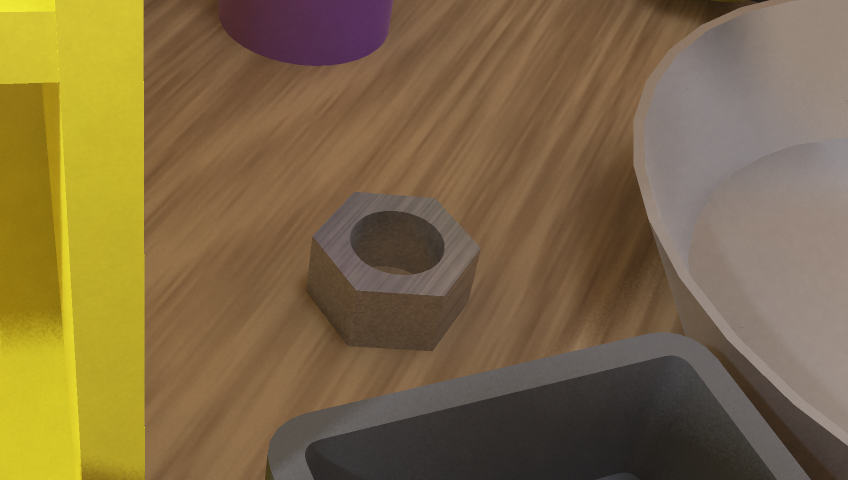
**Question:** Camera distance of the nut at (x=384, y=297)?
**Answer:** From where the picture was taken, the nut at (x=384, y=297) is about 31.2 centimetres away.

**Question:** Next: the surface at (x=672, y=325) or the surface at (x=107, y=194), which is closer to the camera?
**Answer:** Checking the surface at (x=672, y=325) against the surface at (x=107, y=194), the one with less depth is the surface at (x=107, y=194).

**Question:** What's the spatial distance between the surface at (x=844, y=287) and the nut at (x=384, y=297)?
**Answer:** The distance of the surface at (x=844, y=287) from the nut at (x=384, y=297) is about 14.2 centimetres.

**Question:** Tell me the distance from the viewpoint to the surface at (x=372, y=274).
**Answer:** The surface at (x=372, y=274) lies at roughly 31.5 centimetres from the camera.

**Question:** depth check: the surface at (x=598, y=428) vs the surface at (x=89, y=279), which is farther
**Answer:** In terms of distance to the camera, between the surface at (x=598, y=428) and the surface at (x=89, y=279) the larger belongs to the surface at (x=598, y=428).

**Question:** Quick check: how far is the surface at (x=89, y=279) from the surface at (x=708, y=354)?
**Answer:** From the surface at (x=89, y=279) to the surface at (x=708, y=354) it is 15.4 centimetres.

**Question:** Depth difference? the surface at (x=844, y=287) vs. the surface at (x=708, y=354).
**Answer:** Subtracting the depth of the surface at (x=708, y=354) from that of the surface at (x=844, y=287) gives 8.8 centimetres.

